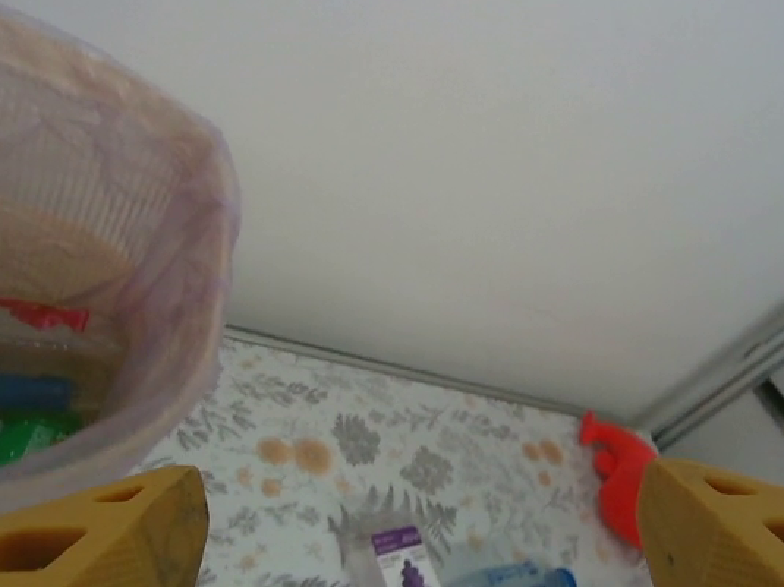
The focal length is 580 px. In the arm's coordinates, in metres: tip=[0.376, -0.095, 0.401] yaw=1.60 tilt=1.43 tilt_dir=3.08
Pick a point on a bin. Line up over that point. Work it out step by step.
Bin: at (13, 365)
Spot straight below the gripper: below the picture
Offset right in the picture ≈ -0.124 m
Offset up in the picture ≈ 0.175 m
Picture right, in the arm's axes = (cos(yaw), sin(yaw)) = (cos(1.60), sin(1.60)) = (-0.029, 1.000)
Picture up, in the arm's axes = (-sin(yaw), cos(yaw)) = (-1.000, -0.029)
Move = offset right × picture right + offset up × picture up = -0.124 × (-0.029, 1.000) + 0.175 × (-1.000, -0.029) = (-0.171, -0.129) m
Goal = tip + move = (0.376, -0.095) + (-0.171, -0.129) = (0.205, -0.224) m
Length of the move = √((-0.171)² + (-0.129)²) = 0.214 m
Already lined up (within 0.02 m)? 0.214 ≥ 0.02, so no
